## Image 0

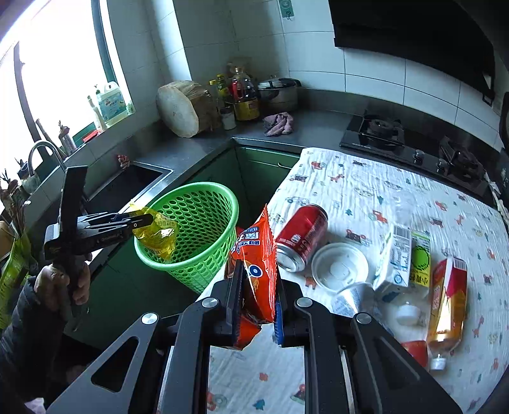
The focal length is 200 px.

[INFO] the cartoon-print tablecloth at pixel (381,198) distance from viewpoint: 39 centimetres
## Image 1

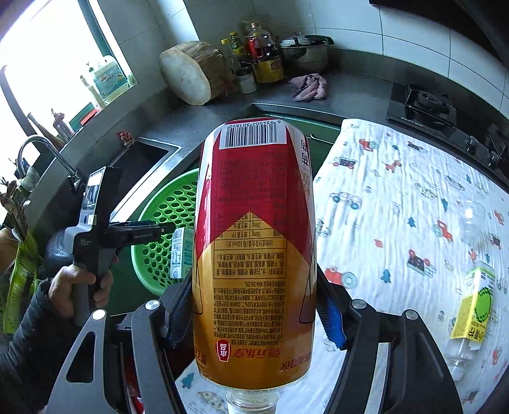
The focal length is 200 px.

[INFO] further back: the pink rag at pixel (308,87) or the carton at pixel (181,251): the pink rag
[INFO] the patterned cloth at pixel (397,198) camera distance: 26 centimetres
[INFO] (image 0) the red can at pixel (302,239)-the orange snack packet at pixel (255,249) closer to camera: the orange snack packet
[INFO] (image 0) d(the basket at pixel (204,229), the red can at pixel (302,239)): 40 centimetres
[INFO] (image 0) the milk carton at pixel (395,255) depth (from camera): 23 centimetres
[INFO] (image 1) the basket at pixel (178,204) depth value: 43 centimetres
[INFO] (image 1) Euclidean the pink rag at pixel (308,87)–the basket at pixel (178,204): 55 centimetres
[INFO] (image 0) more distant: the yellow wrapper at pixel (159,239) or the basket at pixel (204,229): the basket
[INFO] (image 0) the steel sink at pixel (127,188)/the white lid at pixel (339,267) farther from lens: the steel sink
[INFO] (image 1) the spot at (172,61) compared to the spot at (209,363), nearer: the spot at (209,363)
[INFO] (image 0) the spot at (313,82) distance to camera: 87 centimetres
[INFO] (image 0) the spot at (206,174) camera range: 74 centimetres
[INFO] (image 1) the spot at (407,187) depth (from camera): 26 centimetres
